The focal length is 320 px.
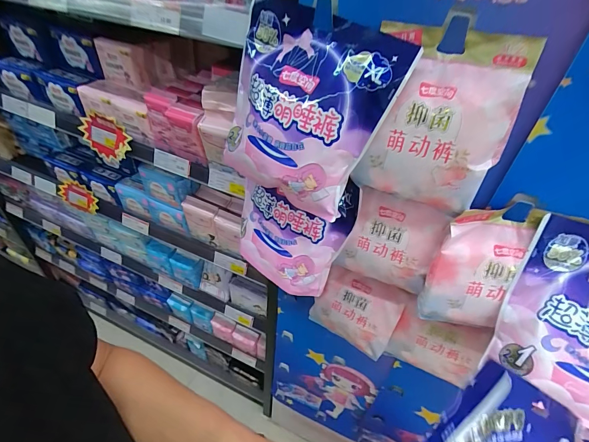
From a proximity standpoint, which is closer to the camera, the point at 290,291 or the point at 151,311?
the point at 290,291

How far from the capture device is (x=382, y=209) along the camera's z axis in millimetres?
467

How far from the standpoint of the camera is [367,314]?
0.575m

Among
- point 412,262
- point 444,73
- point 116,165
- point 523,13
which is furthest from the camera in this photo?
point 116,165

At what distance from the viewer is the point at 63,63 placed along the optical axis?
29.75 inches

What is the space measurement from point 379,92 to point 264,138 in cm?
16.2

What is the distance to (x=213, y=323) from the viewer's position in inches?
42.77

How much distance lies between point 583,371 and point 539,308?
8.2 centimetres

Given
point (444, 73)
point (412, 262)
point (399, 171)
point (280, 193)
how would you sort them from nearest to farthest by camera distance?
point (444, 73) → point (399, 171) → point (412, 262) → point (280, 193)

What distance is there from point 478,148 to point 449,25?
5.06 inches

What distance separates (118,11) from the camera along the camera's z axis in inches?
19.91

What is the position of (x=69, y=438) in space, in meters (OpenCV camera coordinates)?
(-0.172, 0.167, 0.242)

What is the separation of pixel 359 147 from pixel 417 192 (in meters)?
0.091

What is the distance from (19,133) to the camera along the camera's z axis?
1.005 m

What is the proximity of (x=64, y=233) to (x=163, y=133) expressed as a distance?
79.2cm

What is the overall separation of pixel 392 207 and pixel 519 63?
8.45 inches

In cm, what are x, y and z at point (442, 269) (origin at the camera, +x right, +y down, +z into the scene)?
(20.3, 6.7, 43.4)

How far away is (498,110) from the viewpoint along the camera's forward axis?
0.320 m

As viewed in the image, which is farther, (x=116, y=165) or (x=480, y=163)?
(x=116, y=165)

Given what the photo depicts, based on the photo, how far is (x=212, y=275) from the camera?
37.65 inches

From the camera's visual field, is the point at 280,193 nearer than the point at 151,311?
Yes

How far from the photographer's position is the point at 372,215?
0.480 m

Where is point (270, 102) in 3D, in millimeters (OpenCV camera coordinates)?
(-32, -158, 421)
